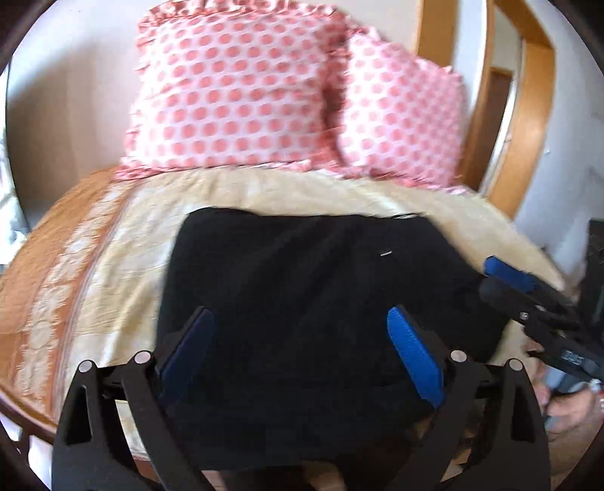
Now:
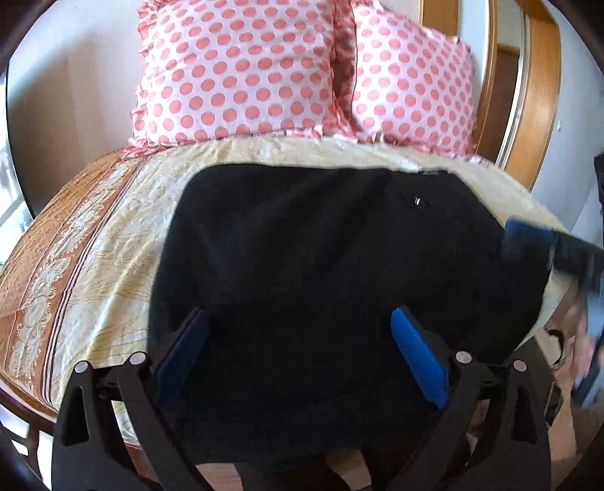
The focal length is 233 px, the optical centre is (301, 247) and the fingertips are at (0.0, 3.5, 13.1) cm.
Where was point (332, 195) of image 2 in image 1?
[312, 240]
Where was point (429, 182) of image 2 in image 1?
[401, 227]
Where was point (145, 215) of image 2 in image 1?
[140, 251]
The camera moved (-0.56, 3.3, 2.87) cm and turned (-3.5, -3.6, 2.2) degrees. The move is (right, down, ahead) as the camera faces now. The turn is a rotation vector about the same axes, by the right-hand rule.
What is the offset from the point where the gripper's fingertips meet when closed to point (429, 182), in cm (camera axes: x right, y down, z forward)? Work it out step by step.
Match in image 1: (401, 227)
Lens distortion: too large to triangulate
Depth by eye ~ 22.8 cm
Right of the camera ~ 14.5 cm
Down from the camera ~ -7.3 cm
Offset = (right, down, depth) - fingertips = (14.5, -7.3, 22.8) - (0.0, 3.5, 13.1) = (14.5, -10.8, 9.7) cm
If I closed now, would that point be between the fingertips? no
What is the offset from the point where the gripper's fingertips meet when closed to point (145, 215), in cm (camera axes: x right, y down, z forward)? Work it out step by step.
Match in image 1: (140, 251)
Lens distortion: too large to triangulate
Depth by eye ~ 21.2 cm
Right of the camera ~ -17.2 cm
Down from the camera ~ -3.5 cm
Offset = (right, down, depth) - fingertips = (-17.2, -3.5, 21.2) - (0.0, 3.5, 13.1) = (-17.2, -7.0, 8.1) cm
If I closed now, would that point be between the fingertips? no
